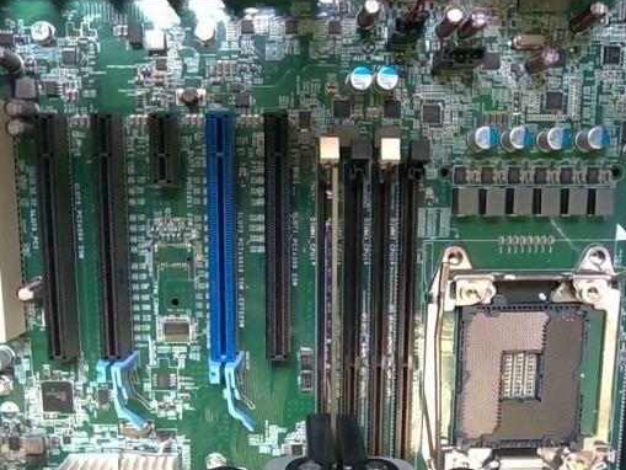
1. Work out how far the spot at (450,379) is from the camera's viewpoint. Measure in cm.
19.1 cm
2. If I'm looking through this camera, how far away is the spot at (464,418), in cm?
19.2 cm
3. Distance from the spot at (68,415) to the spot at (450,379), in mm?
152 mm
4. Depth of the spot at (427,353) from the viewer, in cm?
19.0 cm
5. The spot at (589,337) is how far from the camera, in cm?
19.4 cm
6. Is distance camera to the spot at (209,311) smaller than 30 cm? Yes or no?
Yes
